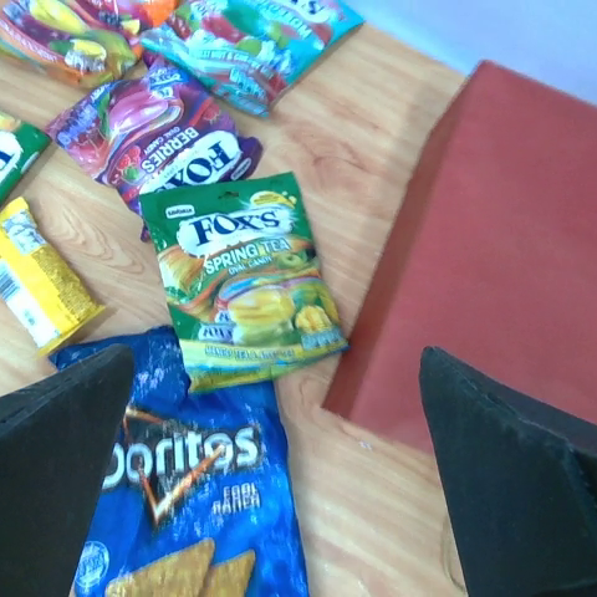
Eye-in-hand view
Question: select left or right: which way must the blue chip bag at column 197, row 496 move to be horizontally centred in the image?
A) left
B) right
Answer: B)

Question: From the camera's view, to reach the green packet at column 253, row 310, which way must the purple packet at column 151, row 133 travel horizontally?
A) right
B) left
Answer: A)

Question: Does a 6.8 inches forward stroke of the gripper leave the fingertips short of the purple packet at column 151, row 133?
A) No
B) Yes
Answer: B)

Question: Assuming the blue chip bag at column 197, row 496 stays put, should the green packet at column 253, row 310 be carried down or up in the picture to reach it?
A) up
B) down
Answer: B)

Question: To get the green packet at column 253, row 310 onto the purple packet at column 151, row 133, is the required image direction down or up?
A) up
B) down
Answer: A)

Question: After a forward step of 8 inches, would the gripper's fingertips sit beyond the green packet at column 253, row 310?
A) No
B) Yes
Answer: B)

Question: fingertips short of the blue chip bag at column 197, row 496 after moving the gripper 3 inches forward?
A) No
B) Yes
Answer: A)

